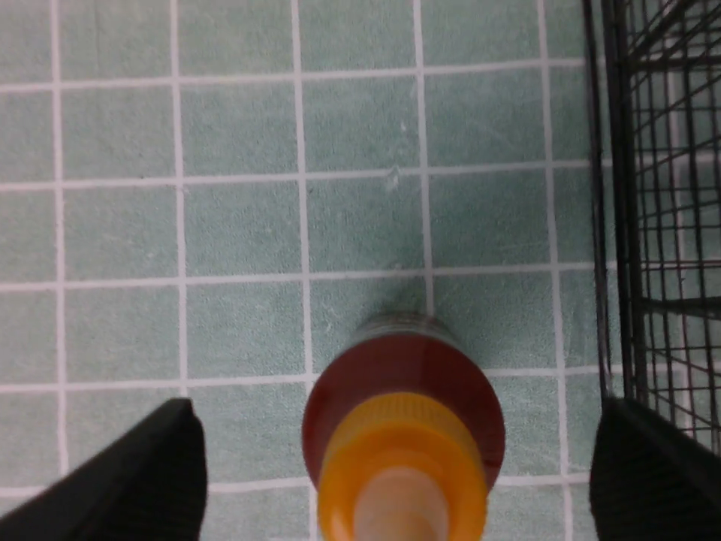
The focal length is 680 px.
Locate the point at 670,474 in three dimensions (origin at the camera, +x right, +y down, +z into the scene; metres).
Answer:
(0.041, 0.027, 0.089)

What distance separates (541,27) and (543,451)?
0.538 ft

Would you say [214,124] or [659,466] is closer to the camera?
[659,466]

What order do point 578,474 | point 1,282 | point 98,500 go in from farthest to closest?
point 1,282 → point 578,474 → point 98,500

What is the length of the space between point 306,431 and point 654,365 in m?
0.139

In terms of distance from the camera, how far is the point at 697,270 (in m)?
0.252

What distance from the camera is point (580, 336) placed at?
256 millimetres

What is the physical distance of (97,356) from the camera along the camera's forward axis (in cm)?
27.0

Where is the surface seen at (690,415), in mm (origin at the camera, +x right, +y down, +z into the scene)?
(123, 54, 250)

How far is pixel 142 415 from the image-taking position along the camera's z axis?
0.268 meters

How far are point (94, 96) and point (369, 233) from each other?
123mm

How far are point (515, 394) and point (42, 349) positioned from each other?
0.185 metres

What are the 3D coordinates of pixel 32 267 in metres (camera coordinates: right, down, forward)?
(-0.129, -0.001, 0.274)

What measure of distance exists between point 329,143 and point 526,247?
0.087m

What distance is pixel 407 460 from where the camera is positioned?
11.1cm

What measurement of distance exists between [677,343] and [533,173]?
0.084 meters

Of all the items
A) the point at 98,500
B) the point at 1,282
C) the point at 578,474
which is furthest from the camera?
the point at 1,282

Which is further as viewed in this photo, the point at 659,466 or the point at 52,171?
the point at 52,171

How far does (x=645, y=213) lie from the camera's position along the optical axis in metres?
0.254

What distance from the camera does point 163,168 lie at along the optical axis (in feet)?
0.895

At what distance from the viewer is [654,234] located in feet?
0.832

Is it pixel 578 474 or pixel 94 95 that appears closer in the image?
pixel 578 474

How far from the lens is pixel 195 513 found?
0.114 m
